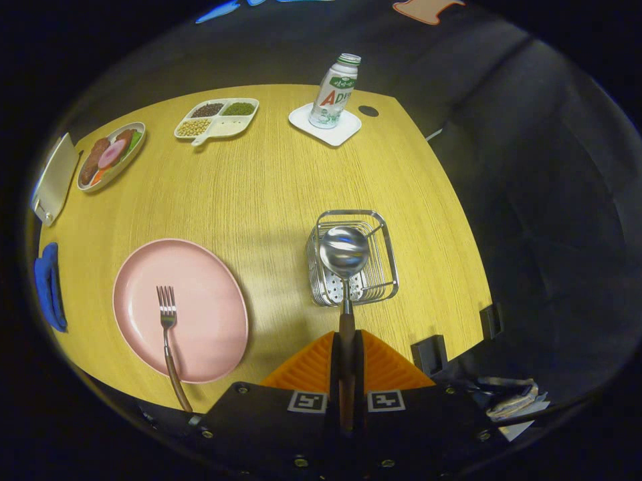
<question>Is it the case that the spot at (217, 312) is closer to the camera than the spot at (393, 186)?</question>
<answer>Yes.</answer>
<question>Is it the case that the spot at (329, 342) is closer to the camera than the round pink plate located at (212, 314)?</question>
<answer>Yes.</answer>
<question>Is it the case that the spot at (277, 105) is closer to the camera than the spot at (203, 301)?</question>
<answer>No.</answer>
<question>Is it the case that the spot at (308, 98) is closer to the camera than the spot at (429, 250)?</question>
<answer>No.</answer>
